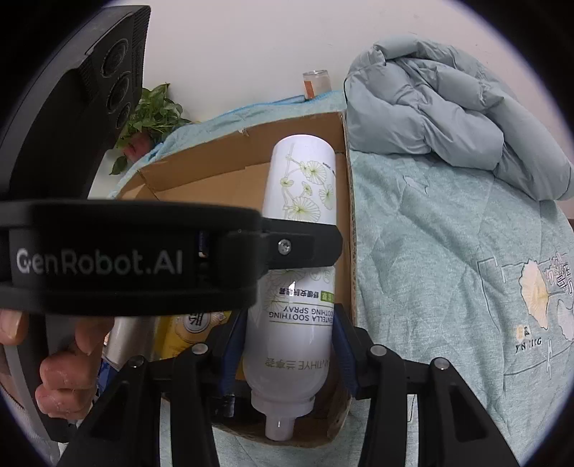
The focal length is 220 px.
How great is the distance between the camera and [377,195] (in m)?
0.269

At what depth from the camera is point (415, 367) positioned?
0.067m

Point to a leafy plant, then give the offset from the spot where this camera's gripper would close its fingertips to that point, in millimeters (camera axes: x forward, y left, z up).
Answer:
(151, 115), offset (510, 553, 564)

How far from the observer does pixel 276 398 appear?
89mm

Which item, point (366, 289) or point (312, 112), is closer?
point (366, 289)

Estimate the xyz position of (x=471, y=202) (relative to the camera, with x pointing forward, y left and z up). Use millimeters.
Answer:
(222, -252, 61)

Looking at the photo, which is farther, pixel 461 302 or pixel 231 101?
pixel 231 101

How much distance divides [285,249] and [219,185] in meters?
0.338

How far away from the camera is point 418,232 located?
210 mm

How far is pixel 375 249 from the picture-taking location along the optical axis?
0.211 metres

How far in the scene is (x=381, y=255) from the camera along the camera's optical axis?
7.93 inches

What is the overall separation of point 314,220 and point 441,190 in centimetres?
24.7

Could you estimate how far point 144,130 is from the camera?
27.37 inches

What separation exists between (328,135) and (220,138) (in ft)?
0.604

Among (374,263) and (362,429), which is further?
(374,263)

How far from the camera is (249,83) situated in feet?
2.177

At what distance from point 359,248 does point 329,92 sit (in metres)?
0.637

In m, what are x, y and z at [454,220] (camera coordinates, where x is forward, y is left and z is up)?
(0.198, -0.188, 0.030)
